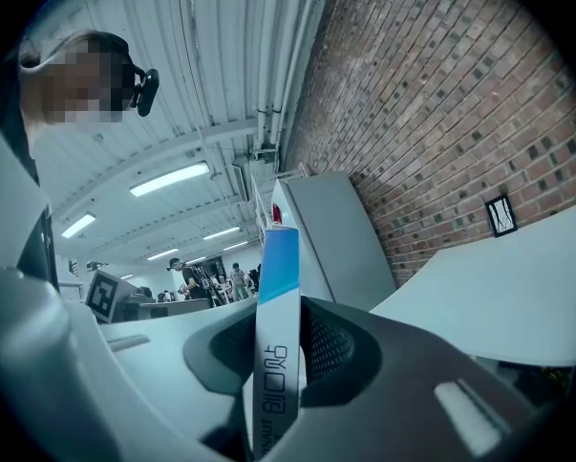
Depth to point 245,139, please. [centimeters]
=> Its depth is about 195.3 cm.
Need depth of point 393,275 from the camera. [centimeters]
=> It's about 95.8 cm away.
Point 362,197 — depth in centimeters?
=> Close to 105.2 cm.
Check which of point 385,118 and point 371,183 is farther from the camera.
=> point 371,183
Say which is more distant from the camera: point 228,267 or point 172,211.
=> Point 228,267.
